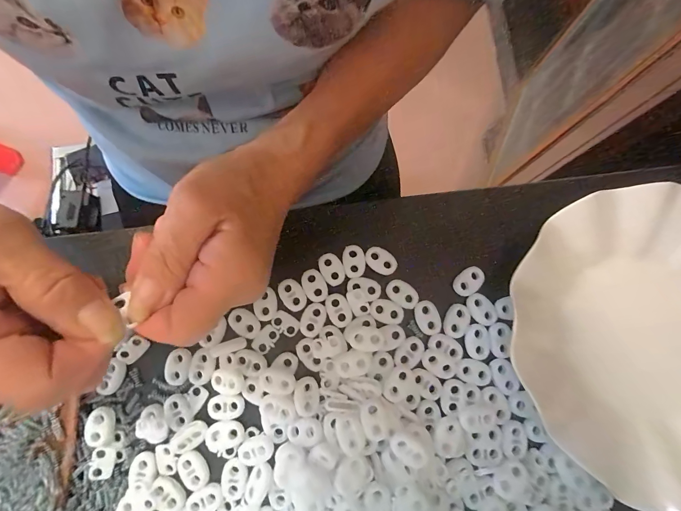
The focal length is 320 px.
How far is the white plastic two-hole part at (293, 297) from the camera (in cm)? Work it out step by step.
Edge pixels: (284, 280), (300, 310)
True size: about 2.3 cm
Size in pixels = sqrt((300 - 284)^2 + (310 - 280)^2) = 34 px
Distance from the camera = focal length * true size / size in pixels = 320 * 2.3 / 34 = 21.6 cm
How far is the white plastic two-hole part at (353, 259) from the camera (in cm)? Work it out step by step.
Edge pixels: (353, 244), (353, 277)
True size: about 2.2 cm
Size in pixels = 277 - 244 = 33 px
Distance from the camera = focal length * true size / size in pixels = 320 * 2.2 / 33 = 21.3 cm
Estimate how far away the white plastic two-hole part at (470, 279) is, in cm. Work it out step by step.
Edge pixels: (456, 293), (481, 270)
True size: about 2.3 cm
Size in pixels = sqrt((481 - 456)^2 + (293 - 270)^2) = 34 px
Distance from the camera = focal length * true size / size in pixels = 320 * 2.3 / 34 = 21.6 cm
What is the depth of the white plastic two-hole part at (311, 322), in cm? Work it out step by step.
Edge pixels: (321, 303), (305, 336)
True size: about 2.4 cm
Size in pixels = sqrt((321 - 305)^2 + (336 - 303)^2) = 37 px
Distance from the camera = focal length * true size / size in pixels = 320 * 2.4 / 37 = 20.8 cm
